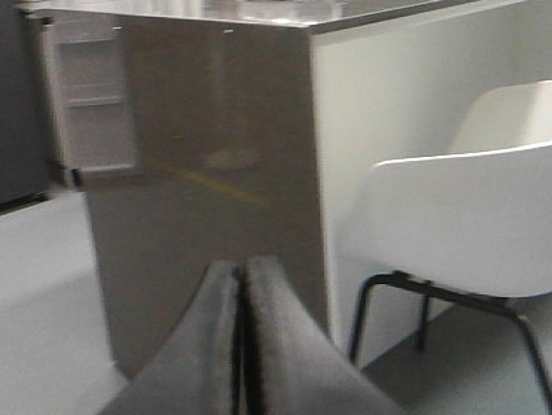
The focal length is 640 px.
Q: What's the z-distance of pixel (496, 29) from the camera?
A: Pixel (496, 29) lies at roughly 1.38 metres from the camera.
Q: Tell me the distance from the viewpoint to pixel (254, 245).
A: The range from the camera to pixel (254, 245) is 1.08 metres.
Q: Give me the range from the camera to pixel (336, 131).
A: The z-distance from the camera to pixel (336, 131) is 1.01 metres.
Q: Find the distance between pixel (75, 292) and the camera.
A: In this image, the depth of pixel (75, 292) is roughly 2.03 metres.
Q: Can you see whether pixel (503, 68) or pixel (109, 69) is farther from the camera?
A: Looking at pixel (503, 68) and pixel (109, 69), the one further back is pixel (503, 68).
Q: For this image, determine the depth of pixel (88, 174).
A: The z-distance from the camera to pixel (88, 174) is 1.44 metres.
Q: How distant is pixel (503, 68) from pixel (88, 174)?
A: The direct distance between pixel (88, 174) and pixel (503, 68) works out to 0.97 metres.
